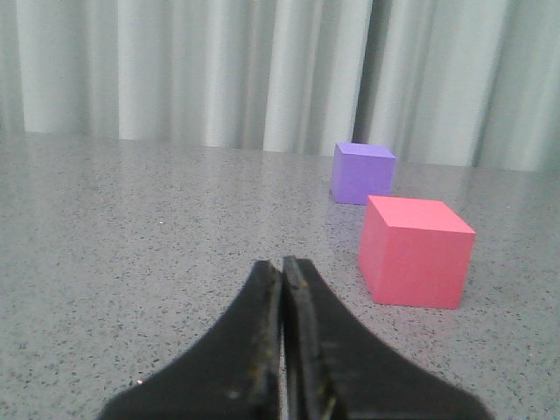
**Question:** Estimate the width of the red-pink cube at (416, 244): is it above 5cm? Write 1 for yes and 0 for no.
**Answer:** 1

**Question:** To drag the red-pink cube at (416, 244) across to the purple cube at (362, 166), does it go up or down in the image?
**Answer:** Up.

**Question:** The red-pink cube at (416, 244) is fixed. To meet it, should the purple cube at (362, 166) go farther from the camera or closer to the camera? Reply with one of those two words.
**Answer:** Closer.

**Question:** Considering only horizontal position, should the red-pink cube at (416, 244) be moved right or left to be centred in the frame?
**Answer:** Left.

